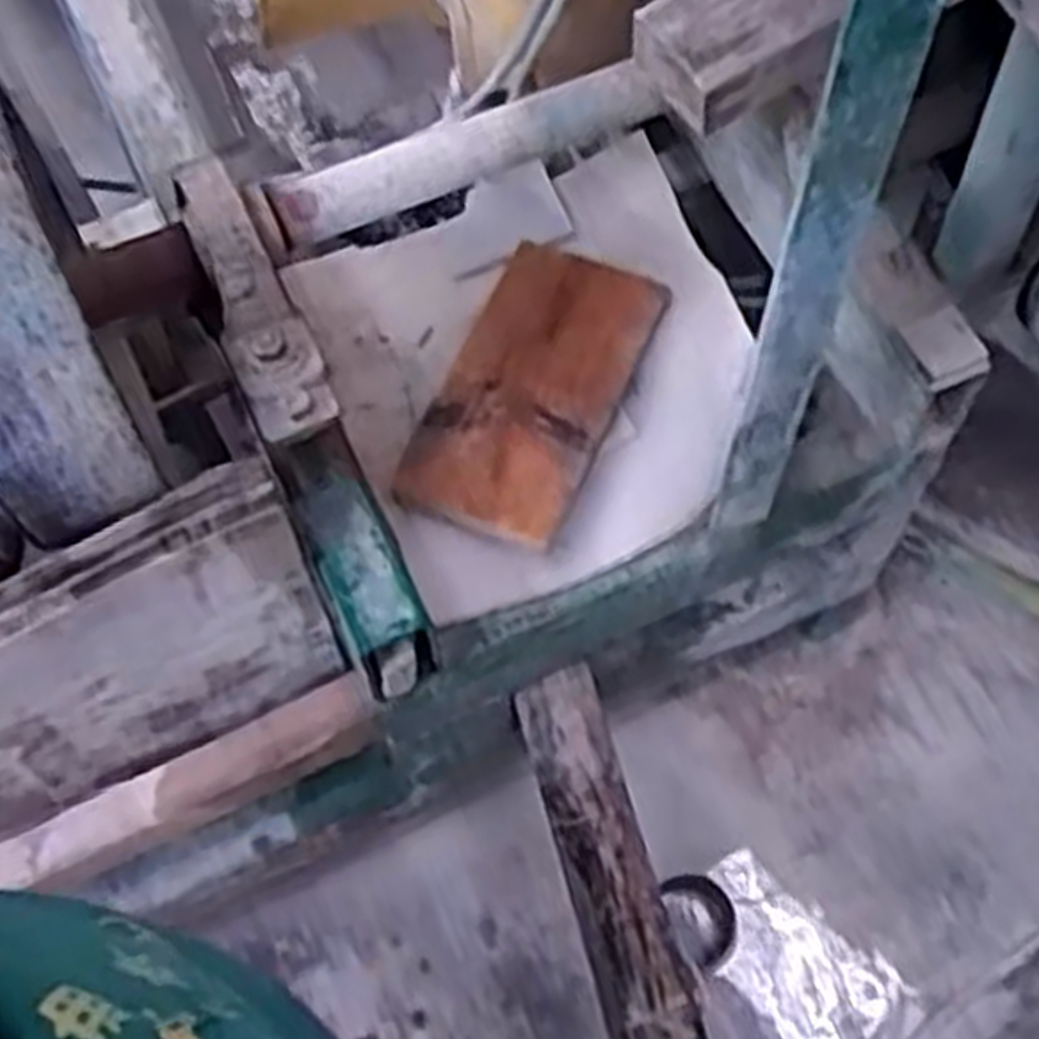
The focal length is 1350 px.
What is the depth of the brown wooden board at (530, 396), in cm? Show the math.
Endpoints: (596, 261), (465, 531)
Physical span: about 21.5 cm
Apparent span = sqrt((596 - 465)^2 + (531 - 261)^2) = 300 px
Depth = focal length * physical span / apparent span = 1350 * 21.5 / 300 = 96.8 cm
